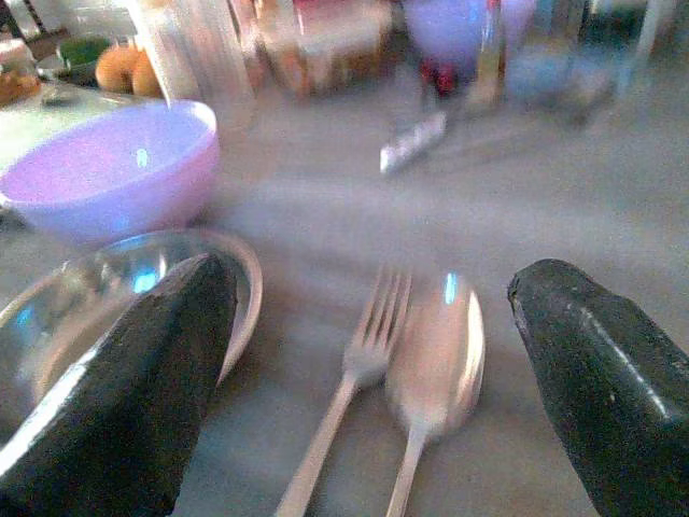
As far as I can tell, the fork at pixel (355, 378) is 17.7 cm from the camera.
From where the picture was taken, point (244, 19) is about 42.0 cm away.
The distance between the lens and point (495, 61) is 39.9 cm.
Looking through the camera, point (281, 376) is about 18.6 cm away.
The image puts point (407, 211) at a depth of 27.6 cm.
Point (137, 335) sits 6.5 cm from the camera.
Of point (395, 344) and point (363, 181), the lower depth value goes to point (395, 344).
